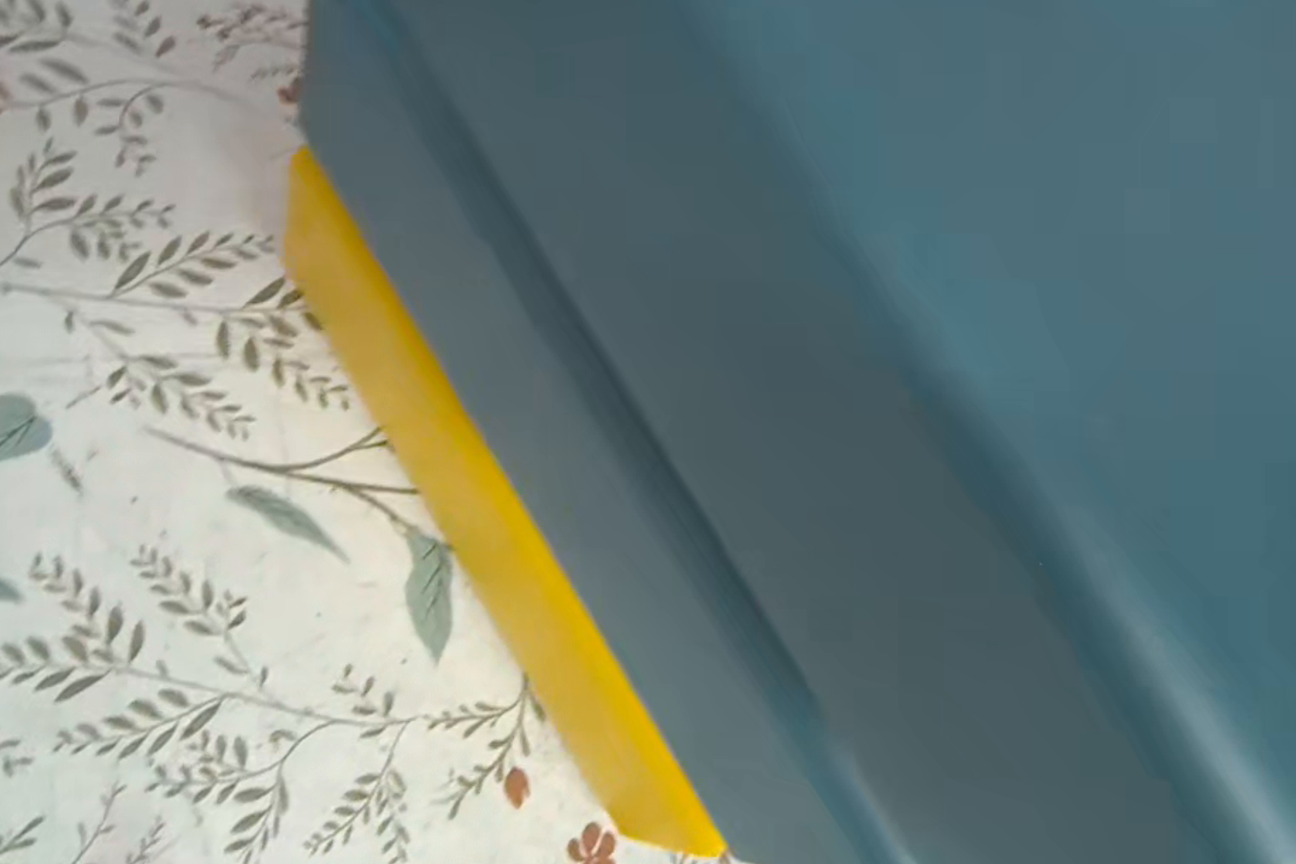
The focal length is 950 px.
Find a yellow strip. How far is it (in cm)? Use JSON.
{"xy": [618, 748], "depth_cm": 25.5}
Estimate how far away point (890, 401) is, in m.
0.120
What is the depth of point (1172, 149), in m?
0.141
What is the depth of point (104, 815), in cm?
24.8
